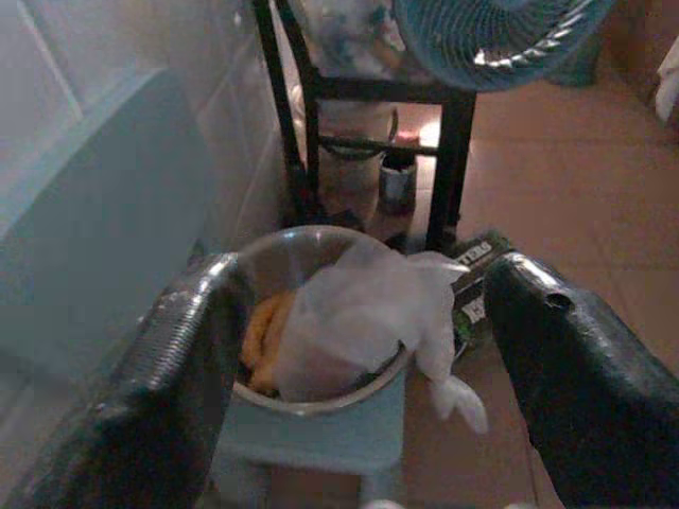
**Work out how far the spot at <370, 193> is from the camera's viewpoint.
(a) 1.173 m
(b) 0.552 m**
a

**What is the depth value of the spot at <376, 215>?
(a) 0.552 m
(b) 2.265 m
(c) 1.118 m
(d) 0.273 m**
c

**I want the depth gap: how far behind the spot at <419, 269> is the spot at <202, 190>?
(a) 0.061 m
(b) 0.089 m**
b

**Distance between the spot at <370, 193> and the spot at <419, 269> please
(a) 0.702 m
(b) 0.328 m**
a

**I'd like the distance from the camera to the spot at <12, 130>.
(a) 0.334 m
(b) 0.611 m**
a

